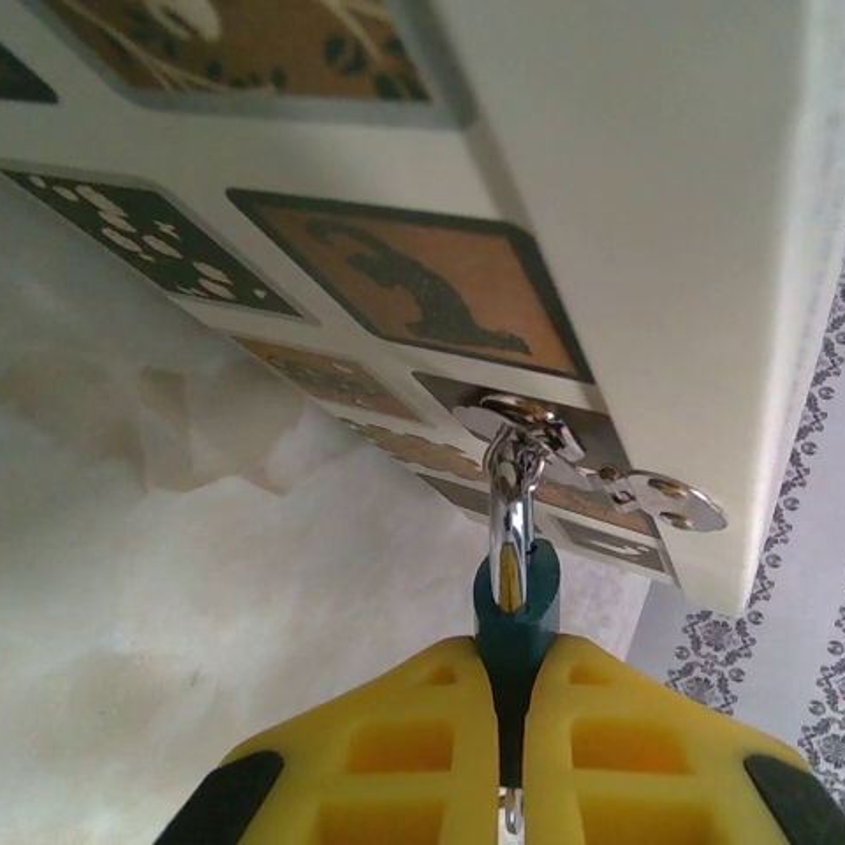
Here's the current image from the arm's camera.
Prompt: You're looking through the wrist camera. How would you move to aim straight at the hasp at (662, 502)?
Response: right 2.3 cm and up 1.6 cm

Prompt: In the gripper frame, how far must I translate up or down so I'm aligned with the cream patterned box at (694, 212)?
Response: up 6.5 cm

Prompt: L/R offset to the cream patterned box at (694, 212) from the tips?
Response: right 1.2 cm

